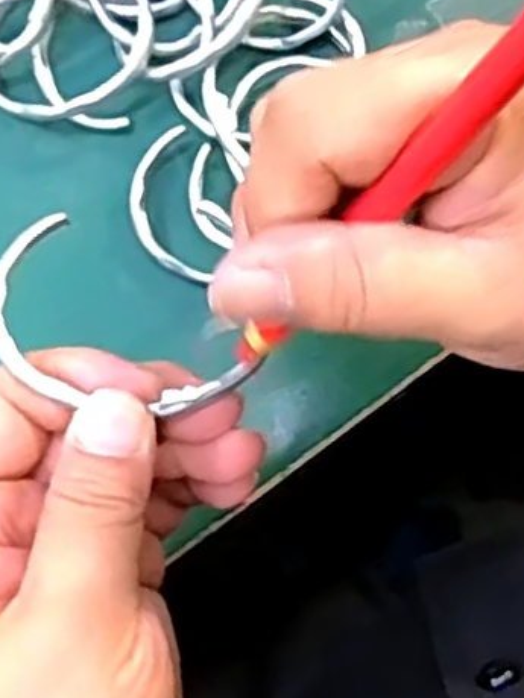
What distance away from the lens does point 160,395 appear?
0.218 m

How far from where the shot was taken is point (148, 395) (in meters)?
0.217

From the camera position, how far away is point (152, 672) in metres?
0.202

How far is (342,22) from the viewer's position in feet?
1.047

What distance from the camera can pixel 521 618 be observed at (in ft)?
0.857

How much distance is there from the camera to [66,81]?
13.22 inches

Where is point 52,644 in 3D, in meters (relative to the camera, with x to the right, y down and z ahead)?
(-0.040, 0.057, 0.190)

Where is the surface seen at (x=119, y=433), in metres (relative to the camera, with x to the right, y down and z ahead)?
(-0.031, 0.018, 0.210)

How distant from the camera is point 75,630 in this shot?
0.631 feet

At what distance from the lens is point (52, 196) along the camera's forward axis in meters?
0.327

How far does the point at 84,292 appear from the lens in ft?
1.054

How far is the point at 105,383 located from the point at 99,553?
0.038 m

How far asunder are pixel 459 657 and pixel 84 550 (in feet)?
0.374

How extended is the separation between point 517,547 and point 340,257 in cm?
18.3

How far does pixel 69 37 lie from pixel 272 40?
2.91 inches

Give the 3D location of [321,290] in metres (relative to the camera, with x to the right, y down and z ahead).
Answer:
(0.011, -0.011, 0.174)
